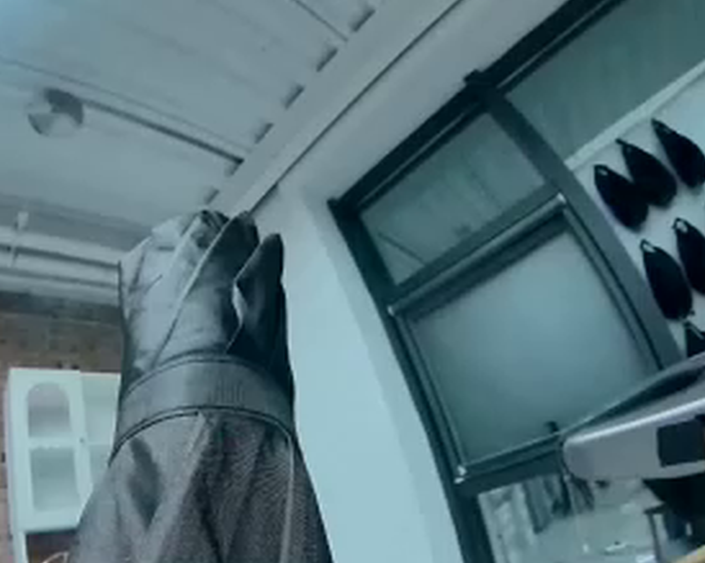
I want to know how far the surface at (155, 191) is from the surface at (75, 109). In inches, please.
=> Somewhere around 34.1 inches.
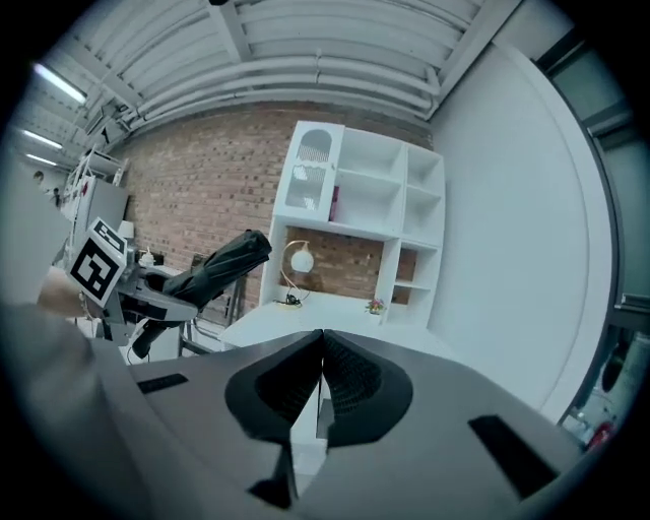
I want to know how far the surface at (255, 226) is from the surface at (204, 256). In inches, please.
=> Somewhere around 19.5 inches.
